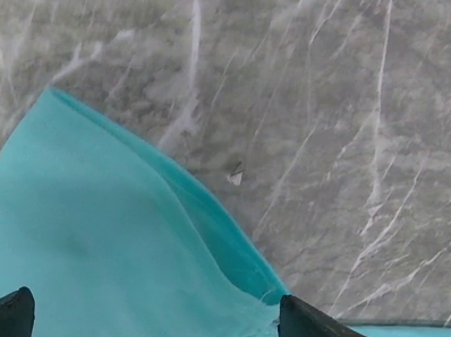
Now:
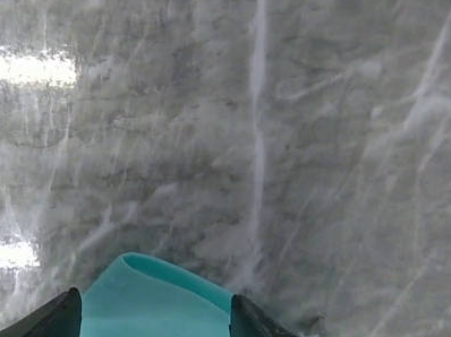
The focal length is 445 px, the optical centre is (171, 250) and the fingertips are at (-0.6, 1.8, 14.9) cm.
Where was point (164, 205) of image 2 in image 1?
[123, 48]
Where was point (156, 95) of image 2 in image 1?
out of view
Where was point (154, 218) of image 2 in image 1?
[115, 59]
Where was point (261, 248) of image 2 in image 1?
[197, 95]
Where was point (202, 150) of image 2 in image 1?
[154, 4]
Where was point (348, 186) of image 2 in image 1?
[260, 49]
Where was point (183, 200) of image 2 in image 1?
[138, 46]
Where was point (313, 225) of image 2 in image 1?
[236, 80]
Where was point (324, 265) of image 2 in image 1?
[244, 115]
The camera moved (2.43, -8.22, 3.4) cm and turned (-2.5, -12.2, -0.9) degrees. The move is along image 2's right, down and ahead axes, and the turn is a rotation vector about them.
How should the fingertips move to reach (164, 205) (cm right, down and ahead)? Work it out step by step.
In image 1: (123, 48)
Lens distortion: small
Corrected for the turn = (123, 48) rotated by (2.5, 12.2, 0.9) degrees = (222, 24)
Disparity in y = 24 - 205 = -181 px
Pixels from centre = 24 - 250 = -226 px
Depth = (focal length × move down - pixels from centre × move ahead) / disparity = (445 × (-8.22) - (-226) × 3.4) / (-181) = (-3657.9 - (-768.4)) / (-181) = -2889.5 / (-181) = 16.0 cm
Right of the camera = (x - centre x) × depth / focal length = (164 - 171) × 16.0 / 445 = -0.3 cm
Down from the camera = (y - centre y) × depth / focal length = (205 - 250) × 16.0 / 445 = -1.6 cm
From the fingertips = (right, down, depth) - fingertips = (-0.3, -1.6, 16.0) - (-0.6, 1.8, 14.9) = (0.3, -3.4, 1.1) cm
Would the fingertips close on that exact spot? no
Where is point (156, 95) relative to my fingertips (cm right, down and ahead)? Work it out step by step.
In image 1: out of view, so can't triangulate
Estimated depth ≈ 14.4 cm
Right of the camera = (x - centre x) × depth / focal length = (156 - 171) × 14.4 / 445 = -0.5 cm
Down from the camera = (y - centre y) × depth / focal length = (95 - 250) × 14.4 / 445 = -5.0 cm
From the fingertips = (right, down, depth) - fingertips = (-0.5, -5.0, 14.4) - (-0.6, 1.8, 14.9) = (0.1, -6.8, -0.5) cm
Would the fingertips close on that exact spot? no
